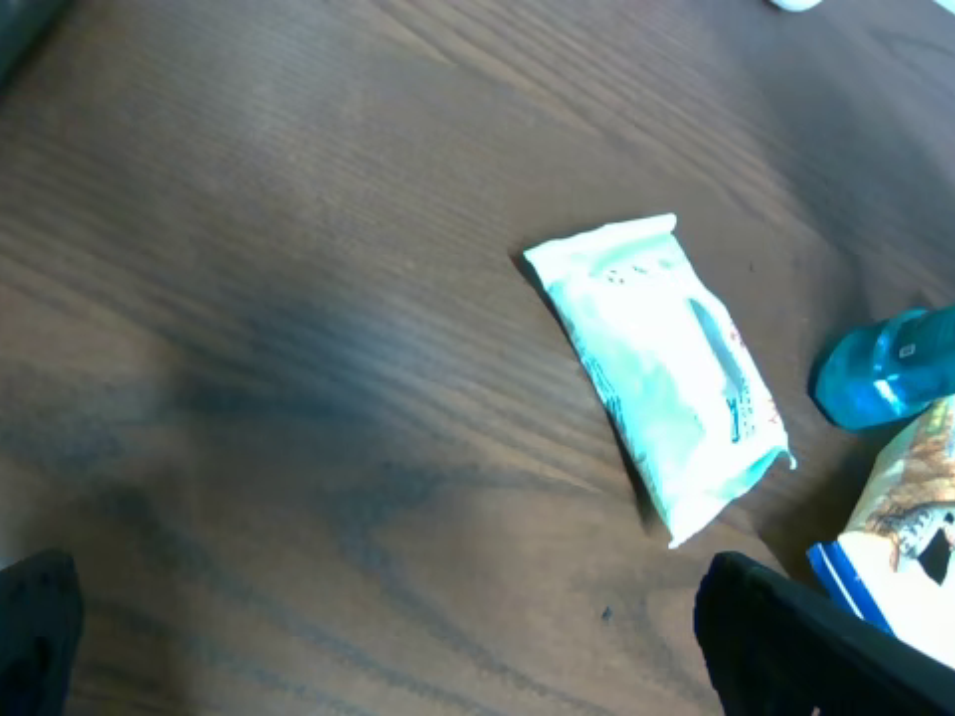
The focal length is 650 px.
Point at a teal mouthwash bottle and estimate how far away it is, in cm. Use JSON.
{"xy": [930, 355], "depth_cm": 27.7}
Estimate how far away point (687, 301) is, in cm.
24.9
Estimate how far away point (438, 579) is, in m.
0.210
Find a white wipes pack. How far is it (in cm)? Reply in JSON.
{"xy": [661, 349], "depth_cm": 23.8}
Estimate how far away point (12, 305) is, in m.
0.186
